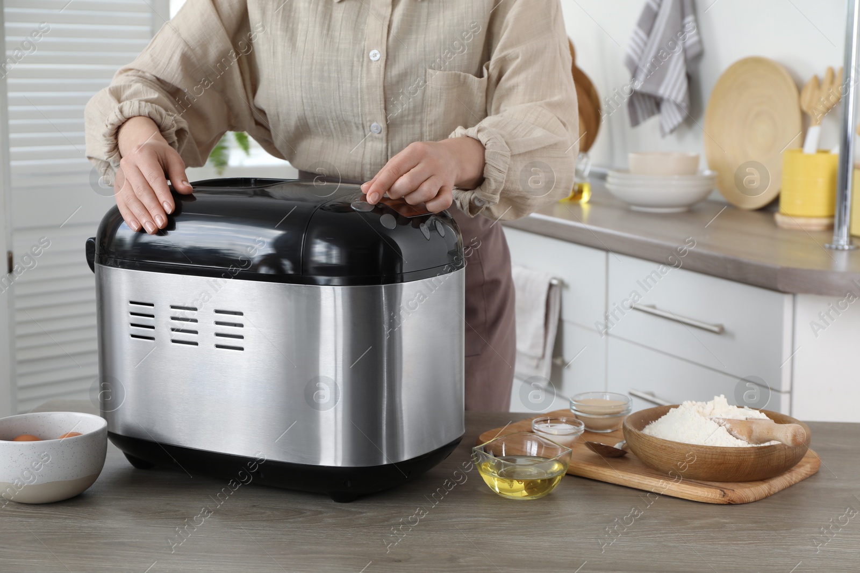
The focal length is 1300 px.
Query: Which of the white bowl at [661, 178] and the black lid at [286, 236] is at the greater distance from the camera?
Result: white bowl
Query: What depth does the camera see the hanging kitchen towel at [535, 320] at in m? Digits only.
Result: 2.74
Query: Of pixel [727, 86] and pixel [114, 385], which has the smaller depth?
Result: pixel [114, 385]
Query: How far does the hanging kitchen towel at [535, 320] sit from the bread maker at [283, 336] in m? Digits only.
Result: 1.56
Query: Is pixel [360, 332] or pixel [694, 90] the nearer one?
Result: pixel [360, 332]
